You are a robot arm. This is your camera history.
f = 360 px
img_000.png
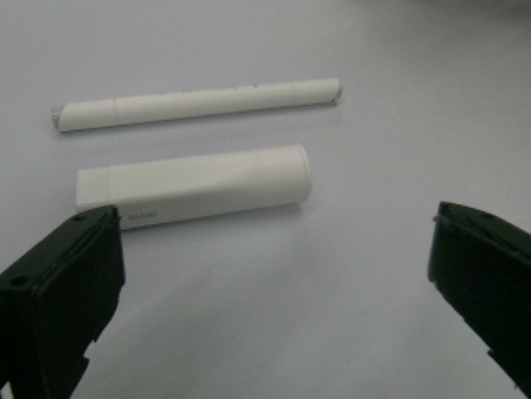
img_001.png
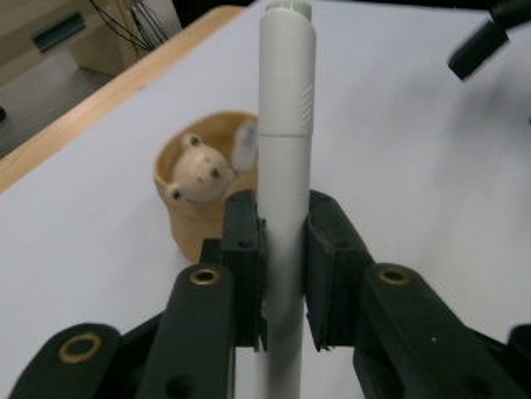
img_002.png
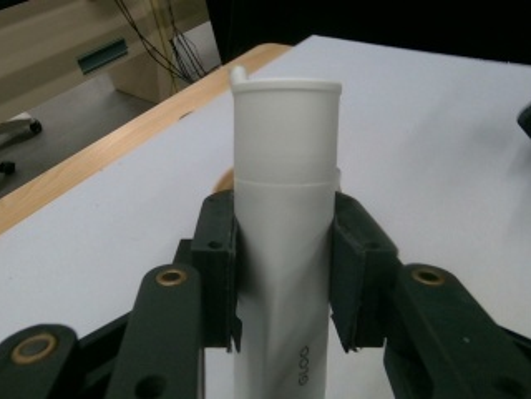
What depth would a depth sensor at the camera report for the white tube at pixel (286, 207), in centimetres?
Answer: 8.5
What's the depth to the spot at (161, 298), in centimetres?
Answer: 6.2
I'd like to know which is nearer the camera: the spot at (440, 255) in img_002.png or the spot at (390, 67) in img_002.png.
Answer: spot at (440, 255) in img_002.png
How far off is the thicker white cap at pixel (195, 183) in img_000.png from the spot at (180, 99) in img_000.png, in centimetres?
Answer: 6.2
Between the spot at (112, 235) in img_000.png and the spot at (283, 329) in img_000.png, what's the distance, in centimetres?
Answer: 6.9
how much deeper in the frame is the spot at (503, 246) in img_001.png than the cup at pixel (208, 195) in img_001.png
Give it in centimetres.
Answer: 6.0
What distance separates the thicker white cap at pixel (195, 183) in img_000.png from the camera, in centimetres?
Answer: 13.1
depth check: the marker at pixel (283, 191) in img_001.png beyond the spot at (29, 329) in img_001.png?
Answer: no
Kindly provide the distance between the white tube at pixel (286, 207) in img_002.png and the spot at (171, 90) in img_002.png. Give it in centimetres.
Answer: 173.2
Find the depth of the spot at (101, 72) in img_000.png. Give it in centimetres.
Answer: 19.3
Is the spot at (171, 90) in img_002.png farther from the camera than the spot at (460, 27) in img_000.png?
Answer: yes
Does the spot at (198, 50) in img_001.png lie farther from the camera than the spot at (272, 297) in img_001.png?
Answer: yes
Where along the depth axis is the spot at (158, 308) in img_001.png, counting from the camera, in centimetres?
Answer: 23.4
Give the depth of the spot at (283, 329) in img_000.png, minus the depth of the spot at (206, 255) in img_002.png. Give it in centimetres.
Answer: 5.1
